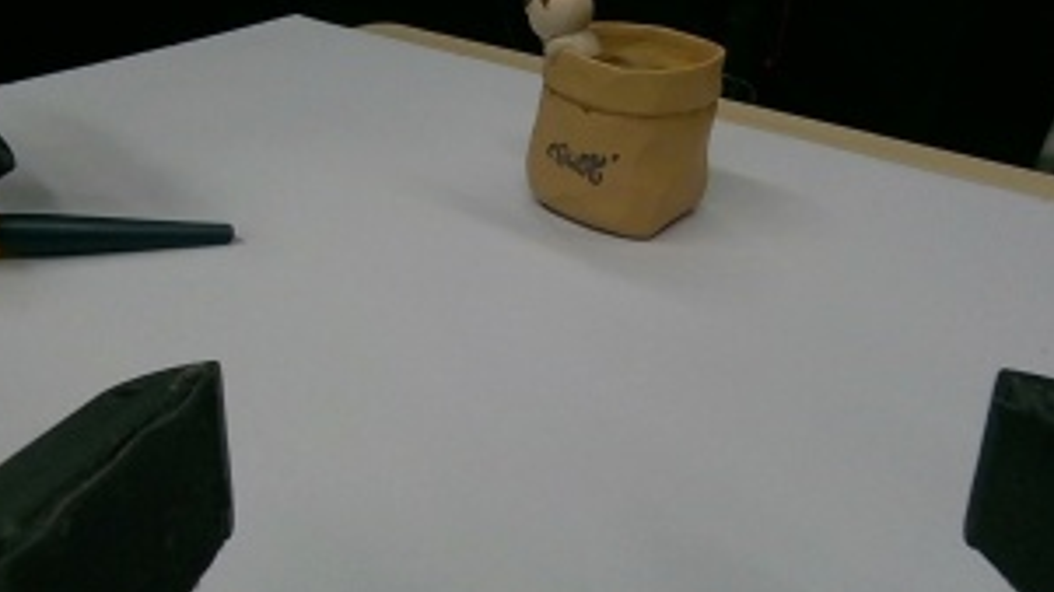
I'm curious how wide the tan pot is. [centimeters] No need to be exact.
7
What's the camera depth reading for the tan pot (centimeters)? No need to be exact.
31
